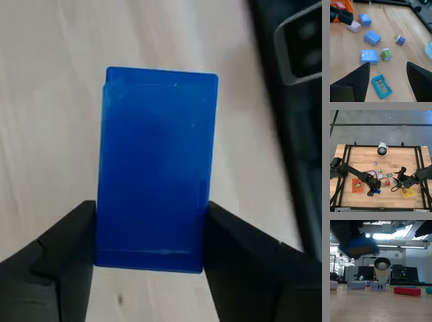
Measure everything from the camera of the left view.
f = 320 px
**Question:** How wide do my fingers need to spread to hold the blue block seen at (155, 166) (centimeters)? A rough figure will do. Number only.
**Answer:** 3

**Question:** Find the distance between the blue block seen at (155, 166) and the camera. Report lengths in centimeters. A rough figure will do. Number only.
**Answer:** 10

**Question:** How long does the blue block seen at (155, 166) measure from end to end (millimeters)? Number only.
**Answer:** 61

